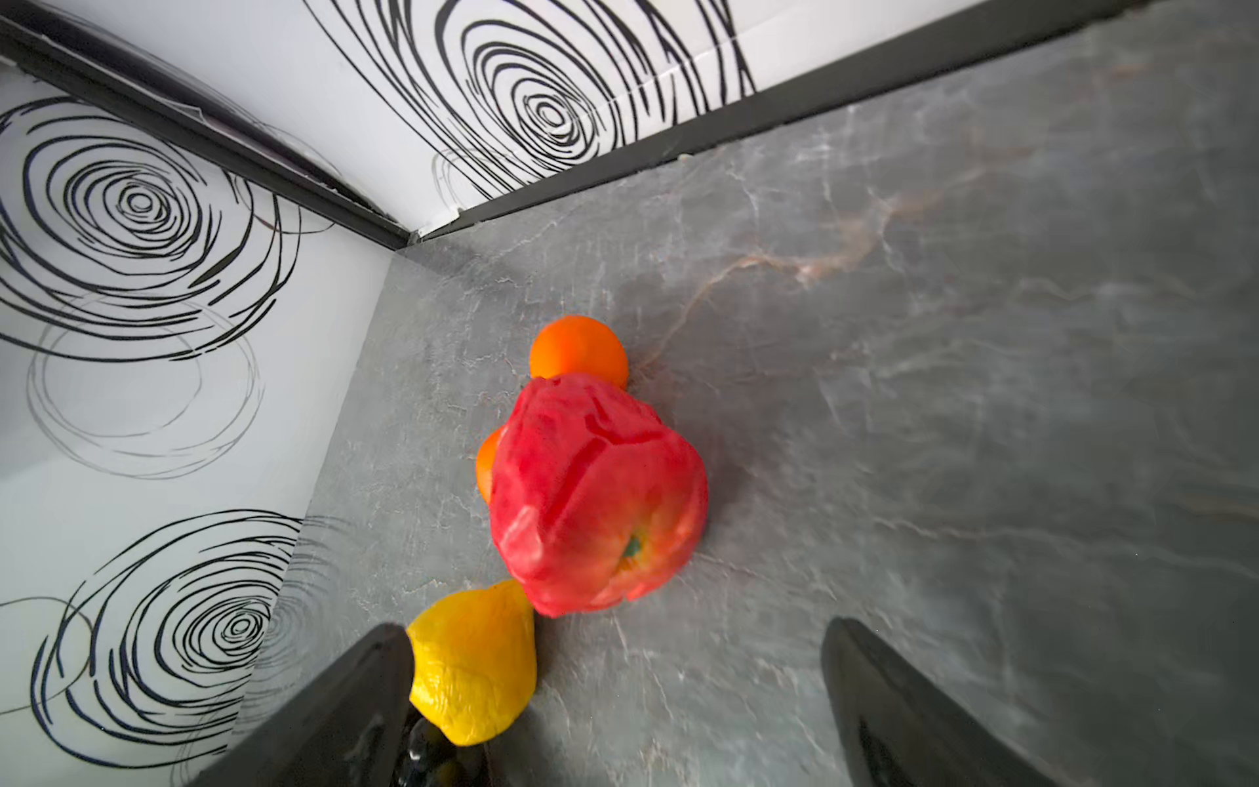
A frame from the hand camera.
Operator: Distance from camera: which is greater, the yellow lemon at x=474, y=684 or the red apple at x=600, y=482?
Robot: yellow lemon
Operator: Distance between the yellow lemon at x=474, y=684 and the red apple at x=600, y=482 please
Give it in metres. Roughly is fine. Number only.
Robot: 0.10
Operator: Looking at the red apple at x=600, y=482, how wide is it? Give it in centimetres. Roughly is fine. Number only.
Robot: 7
